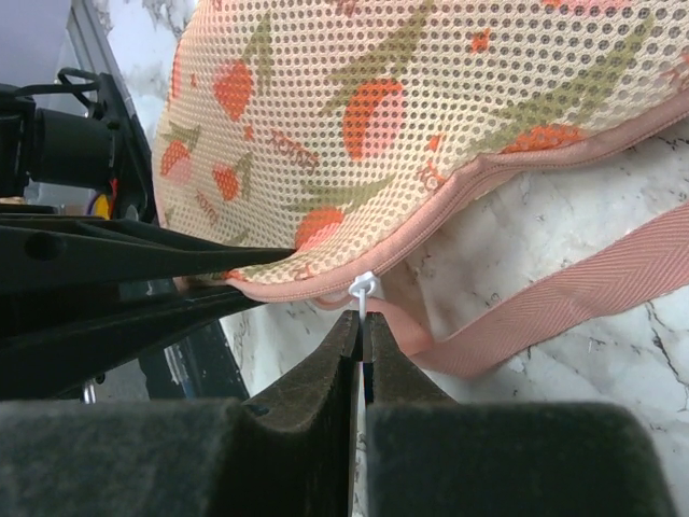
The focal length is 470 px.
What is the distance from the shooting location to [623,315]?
12.6cm

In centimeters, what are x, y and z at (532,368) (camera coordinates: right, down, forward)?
(6.1, 3.6, 14.6)

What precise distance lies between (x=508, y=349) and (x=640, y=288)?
0.046m

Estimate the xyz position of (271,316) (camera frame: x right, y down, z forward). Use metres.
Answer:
(-0.039, 0.031, 0.259)

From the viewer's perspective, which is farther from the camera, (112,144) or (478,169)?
(112,144)

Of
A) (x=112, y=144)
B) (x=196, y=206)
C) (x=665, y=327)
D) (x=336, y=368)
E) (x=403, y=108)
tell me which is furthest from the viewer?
(x=112, y=144)

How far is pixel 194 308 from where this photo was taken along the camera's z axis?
0.158 metres

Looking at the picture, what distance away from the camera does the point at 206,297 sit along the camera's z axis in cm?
16.1

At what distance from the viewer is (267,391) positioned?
0.085 meters

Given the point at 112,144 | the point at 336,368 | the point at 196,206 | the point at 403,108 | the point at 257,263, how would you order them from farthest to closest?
the point at 112,144 > the point at 196,206 > the point at 257,263 > the point at 403,108 > the point at 336,368

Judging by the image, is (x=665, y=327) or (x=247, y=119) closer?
(x=665, y=327)

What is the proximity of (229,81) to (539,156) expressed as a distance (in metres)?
0.115

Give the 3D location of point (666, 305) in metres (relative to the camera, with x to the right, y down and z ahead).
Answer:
(0.087, 0.013, 0.118)

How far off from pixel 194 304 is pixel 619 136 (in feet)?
0.445

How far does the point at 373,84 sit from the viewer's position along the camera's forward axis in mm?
148

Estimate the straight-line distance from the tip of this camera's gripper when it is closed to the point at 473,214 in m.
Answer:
0.056

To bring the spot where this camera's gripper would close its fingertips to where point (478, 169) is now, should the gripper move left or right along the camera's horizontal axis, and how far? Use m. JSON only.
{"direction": "right", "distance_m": 0.033}

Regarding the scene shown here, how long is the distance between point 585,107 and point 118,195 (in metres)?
0.414

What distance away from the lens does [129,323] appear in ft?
0.486

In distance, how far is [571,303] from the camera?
0.449 ft

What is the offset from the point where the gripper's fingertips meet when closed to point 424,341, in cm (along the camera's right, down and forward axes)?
(2.5, 1.2, 2.7)

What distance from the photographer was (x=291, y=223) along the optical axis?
0.183m

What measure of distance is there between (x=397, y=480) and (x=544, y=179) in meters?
0.135

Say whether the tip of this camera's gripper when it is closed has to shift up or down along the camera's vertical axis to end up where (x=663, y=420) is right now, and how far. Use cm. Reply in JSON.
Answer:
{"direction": "down", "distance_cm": 2.4}

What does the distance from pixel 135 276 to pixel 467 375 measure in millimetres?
115

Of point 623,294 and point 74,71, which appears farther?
point 74,71

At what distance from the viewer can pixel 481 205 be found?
0.162m
